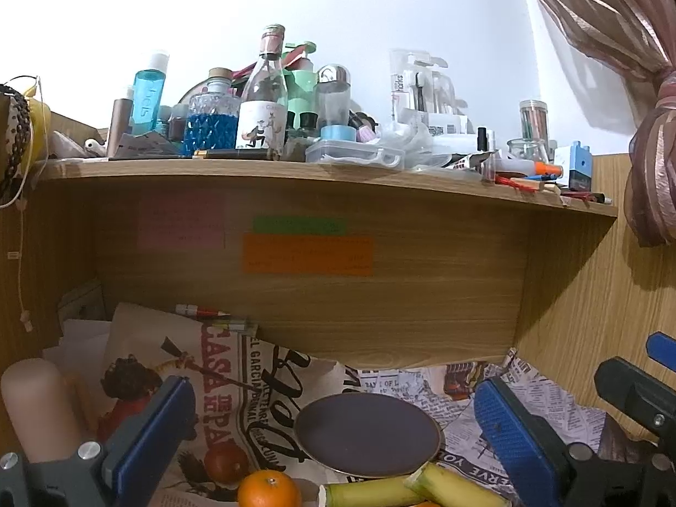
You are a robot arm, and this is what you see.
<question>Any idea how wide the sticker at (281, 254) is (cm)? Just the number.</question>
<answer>6.0</answer>
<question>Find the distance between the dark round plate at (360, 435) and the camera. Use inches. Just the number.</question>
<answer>16.7</answer>
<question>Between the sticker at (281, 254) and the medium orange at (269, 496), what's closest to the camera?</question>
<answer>medium orange</answer>
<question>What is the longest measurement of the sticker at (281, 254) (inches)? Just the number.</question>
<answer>8.1</answer>
